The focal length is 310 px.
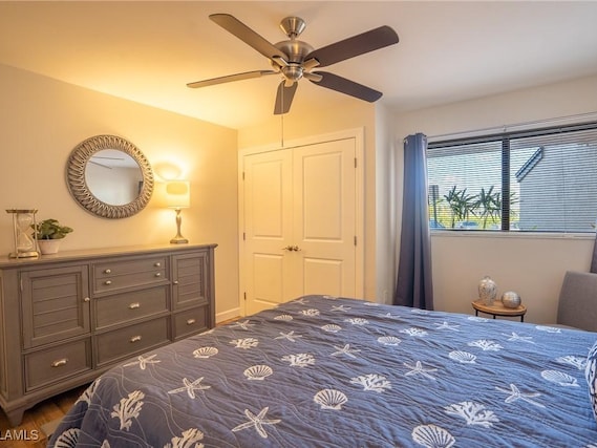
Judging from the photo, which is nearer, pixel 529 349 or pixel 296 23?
pixel 529 349

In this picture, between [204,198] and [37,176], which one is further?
[204,198]

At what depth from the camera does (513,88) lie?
2.76 m

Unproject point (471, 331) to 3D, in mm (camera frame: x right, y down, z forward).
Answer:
(871, 538, 1566)

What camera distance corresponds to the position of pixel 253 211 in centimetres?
394

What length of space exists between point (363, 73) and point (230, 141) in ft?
6.73

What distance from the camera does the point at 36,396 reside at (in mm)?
2032

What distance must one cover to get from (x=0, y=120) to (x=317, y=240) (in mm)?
2777

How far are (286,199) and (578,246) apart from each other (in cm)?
270

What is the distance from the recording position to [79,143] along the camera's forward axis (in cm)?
268

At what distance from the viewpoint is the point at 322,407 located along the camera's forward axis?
3.11 feet

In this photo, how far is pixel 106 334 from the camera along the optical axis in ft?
7.84

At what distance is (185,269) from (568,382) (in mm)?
2724

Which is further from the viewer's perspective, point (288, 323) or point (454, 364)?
point (288, 323)

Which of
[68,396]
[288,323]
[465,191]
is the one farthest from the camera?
[465,191]

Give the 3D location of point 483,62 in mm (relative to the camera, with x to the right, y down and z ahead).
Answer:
(1357, -1188, 2287)

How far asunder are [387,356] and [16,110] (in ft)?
9.92

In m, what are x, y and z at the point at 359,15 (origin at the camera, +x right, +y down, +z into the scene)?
(0.34, -1.17, 1.76)

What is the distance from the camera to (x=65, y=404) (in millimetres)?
2215

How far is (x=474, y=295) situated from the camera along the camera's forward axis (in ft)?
9.93

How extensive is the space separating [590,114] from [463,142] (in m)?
0.94

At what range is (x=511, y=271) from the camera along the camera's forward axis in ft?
9.31

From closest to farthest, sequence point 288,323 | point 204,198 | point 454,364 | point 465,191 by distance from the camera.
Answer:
point 454,364 < point 288,323 < point 465,191 < point 204,198
